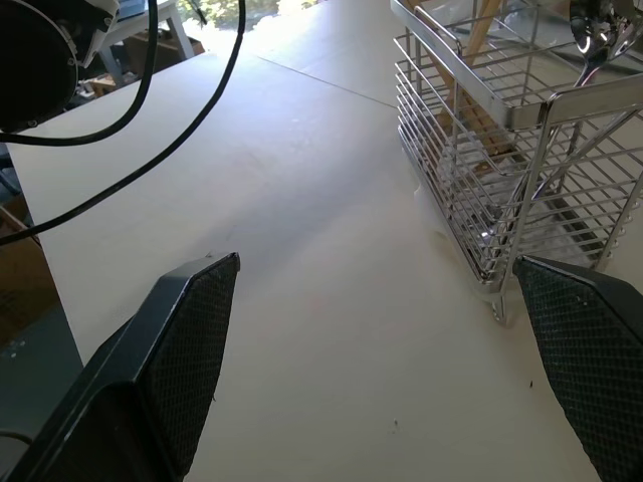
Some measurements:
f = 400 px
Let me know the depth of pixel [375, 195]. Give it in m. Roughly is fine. 0.36 metres
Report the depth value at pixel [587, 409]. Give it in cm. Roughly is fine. 7 centimetres
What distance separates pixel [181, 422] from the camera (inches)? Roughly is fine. 3 inches
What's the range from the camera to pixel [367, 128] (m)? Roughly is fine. 0.44 metres
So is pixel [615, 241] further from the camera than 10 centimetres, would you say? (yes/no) yes
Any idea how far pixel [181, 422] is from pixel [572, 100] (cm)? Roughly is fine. 17 centimetres
